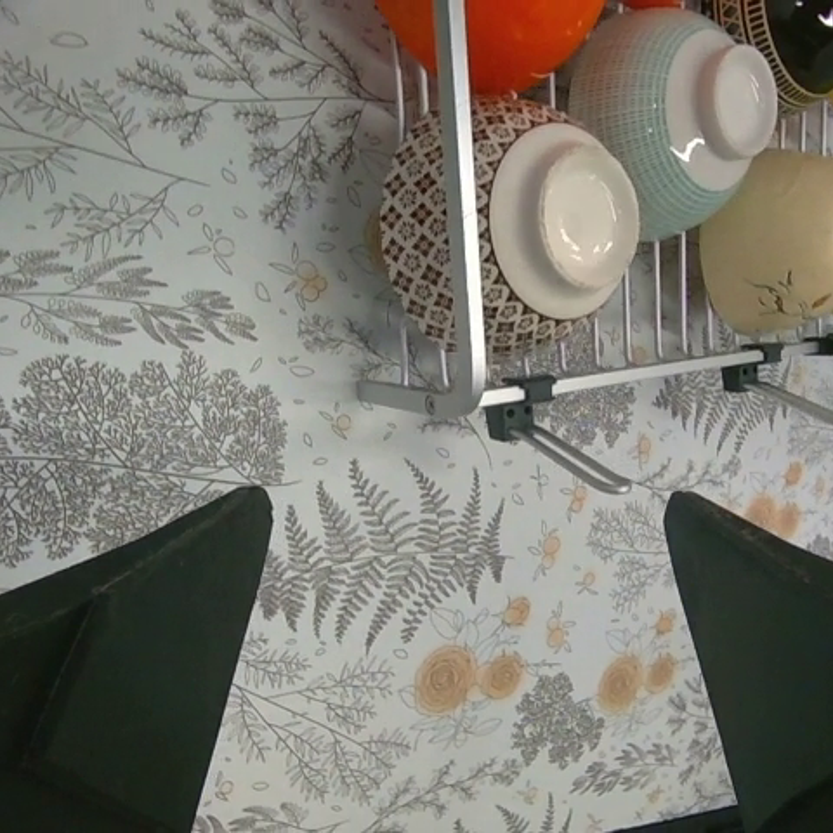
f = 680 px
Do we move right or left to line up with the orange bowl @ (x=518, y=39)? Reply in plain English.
Right, judging by the image.
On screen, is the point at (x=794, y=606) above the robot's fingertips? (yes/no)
No.
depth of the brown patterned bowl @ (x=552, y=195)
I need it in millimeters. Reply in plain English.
Estimated at 244 mm.
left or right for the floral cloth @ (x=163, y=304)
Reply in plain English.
Left, I think.
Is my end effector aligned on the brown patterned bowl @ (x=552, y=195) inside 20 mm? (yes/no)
no
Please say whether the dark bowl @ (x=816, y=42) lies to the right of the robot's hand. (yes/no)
yes
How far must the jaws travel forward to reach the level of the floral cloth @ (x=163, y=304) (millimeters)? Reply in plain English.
About 130 mm.
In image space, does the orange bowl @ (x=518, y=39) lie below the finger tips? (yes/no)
No.
